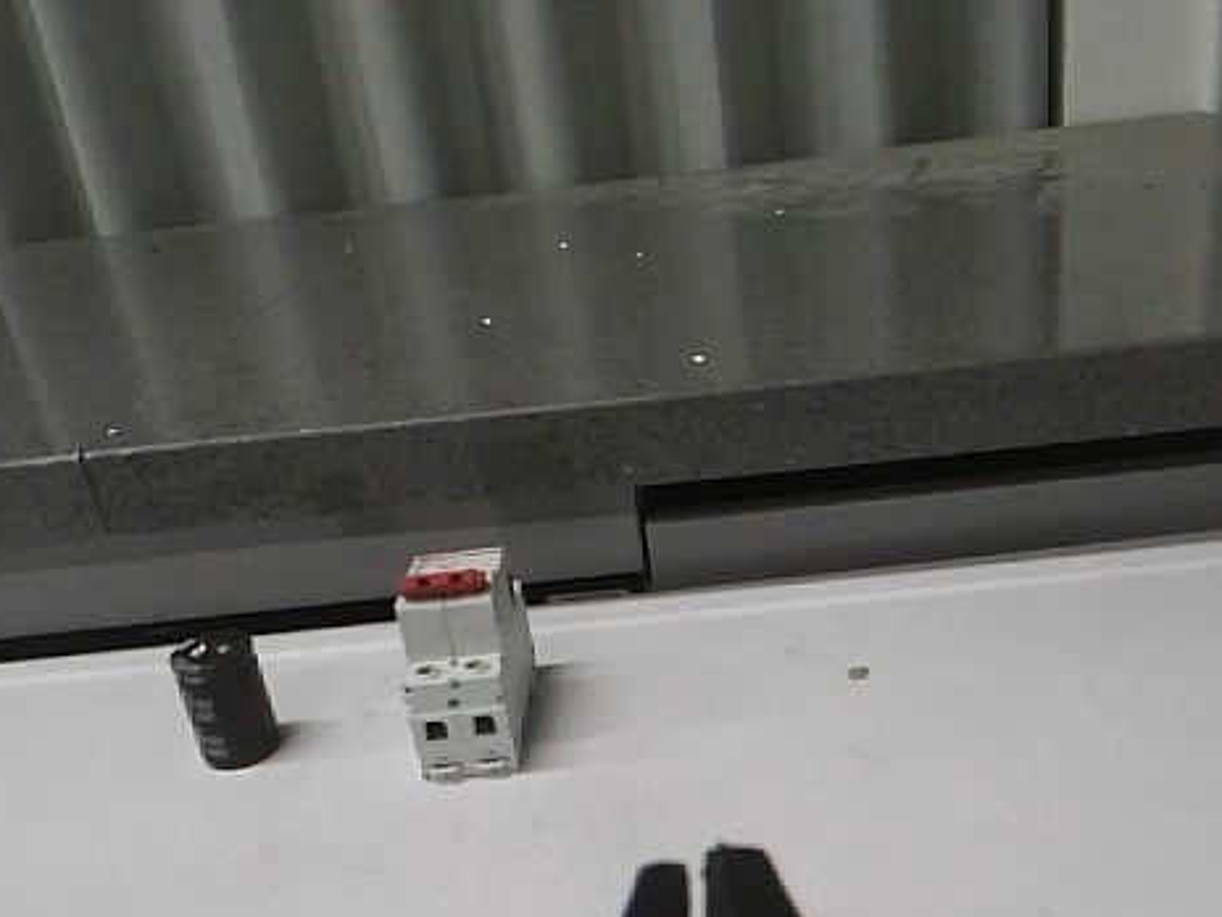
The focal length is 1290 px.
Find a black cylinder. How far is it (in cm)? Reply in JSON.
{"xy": [217, 670], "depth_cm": 48.2}
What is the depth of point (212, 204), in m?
1.11
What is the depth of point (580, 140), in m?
1.07
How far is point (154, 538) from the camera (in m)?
0.58
